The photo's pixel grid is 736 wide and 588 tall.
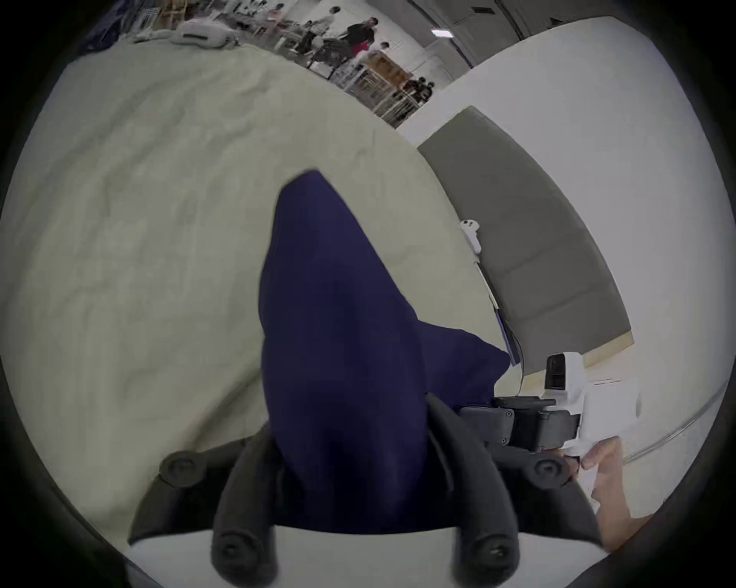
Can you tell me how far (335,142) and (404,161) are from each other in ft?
1.06

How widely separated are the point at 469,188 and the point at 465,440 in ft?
2.79

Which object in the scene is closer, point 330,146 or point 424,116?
point 330,146

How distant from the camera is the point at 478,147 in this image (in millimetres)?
665

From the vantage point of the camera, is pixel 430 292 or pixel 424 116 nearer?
pixel 430 292

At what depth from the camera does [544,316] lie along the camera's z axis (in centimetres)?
48.3

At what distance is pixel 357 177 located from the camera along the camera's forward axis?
307 mm

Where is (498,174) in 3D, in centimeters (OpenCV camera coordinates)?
(46.0, -42.8, 60.6)

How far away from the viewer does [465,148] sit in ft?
2.33

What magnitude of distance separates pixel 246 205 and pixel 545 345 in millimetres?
711

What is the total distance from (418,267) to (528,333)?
0.47m

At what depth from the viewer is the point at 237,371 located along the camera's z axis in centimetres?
10.8

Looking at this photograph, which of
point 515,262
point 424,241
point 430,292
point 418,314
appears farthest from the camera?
point 515,262

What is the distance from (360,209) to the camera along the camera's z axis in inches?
10.63

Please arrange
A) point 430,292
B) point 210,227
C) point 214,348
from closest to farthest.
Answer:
point 214,348 → point 210,227 → point 430,292

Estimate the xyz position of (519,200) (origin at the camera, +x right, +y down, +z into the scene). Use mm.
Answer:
(487, -307, 550)

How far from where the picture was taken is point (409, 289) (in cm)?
27.0

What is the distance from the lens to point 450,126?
0.77 m

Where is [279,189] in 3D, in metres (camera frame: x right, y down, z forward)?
(-0.089, -0.105, 0.189)

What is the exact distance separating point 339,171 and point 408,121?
1.32 metres

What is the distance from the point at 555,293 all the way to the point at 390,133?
780 millimetres

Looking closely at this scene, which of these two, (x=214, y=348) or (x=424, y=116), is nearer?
(x=214, y=348)

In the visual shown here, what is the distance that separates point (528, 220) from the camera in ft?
1.75
